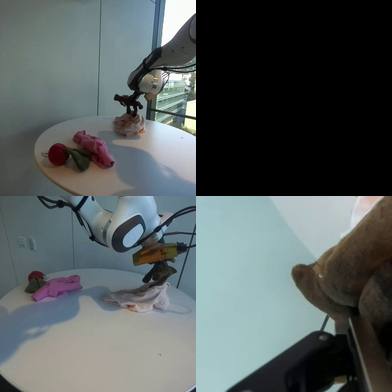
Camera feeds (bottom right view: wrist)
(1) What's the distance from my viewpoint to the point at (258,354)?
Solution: ~72.0 cm
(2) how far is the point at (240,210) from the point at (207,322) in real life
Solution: ~42.7 cm
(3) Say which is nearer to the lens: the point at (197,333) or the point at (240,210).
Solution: the point at (197,333)
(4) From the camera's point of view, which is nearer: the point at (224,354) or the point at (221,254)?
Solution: the point at (224,354)
